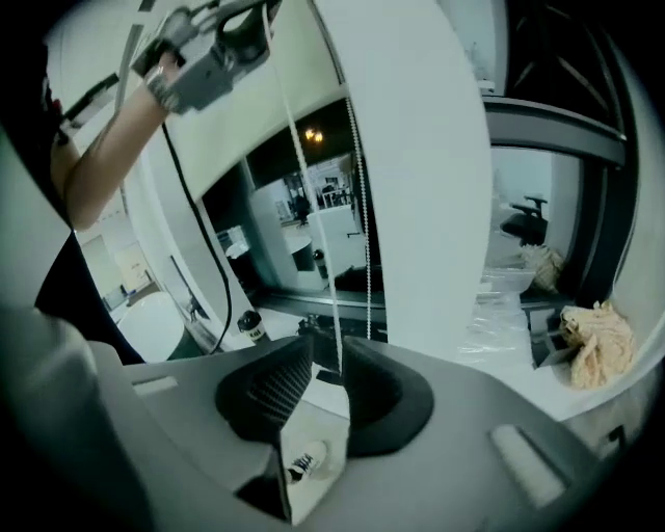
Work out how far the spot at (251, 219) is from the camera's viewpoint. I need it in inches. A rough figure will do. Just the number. 32
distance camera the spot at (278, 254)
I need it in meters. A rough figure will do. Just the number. 0.95
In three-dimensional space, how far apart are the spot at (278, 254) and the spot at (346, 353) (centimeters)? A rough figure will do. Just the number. 93
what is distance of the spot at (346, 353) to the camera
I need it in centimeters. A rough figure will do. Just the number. 9
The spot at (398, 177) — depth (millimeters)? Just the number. 100
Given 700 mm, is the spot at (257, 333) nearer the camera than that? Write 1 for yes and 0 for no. 1
